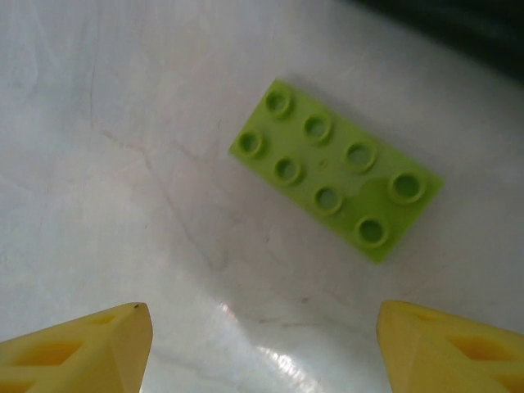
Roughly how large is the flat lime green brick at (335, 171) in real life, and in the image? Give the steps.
True size ≈ 6.1 cm
Edge pixels: (251, 115), (412, 223)
Apparent size = √((412 - 251)² + (223 - 115)²) = 194 px
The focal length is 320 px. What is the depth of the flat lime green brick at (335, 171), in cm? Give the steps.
Distance from the camera = focal length × true size / apparent size = 320 × 6.1 / 194 = 10.1 cm
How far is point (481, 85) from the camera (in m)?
0.10
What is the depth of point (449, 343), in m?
0.07
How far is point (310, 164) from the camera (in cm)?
10.3
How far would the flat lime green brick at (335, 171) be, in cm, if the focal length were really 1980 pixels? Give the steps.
Distance from the camera = focal length × true size / apparent size = 1980 × 6.1 / 194 = 62.3 cm
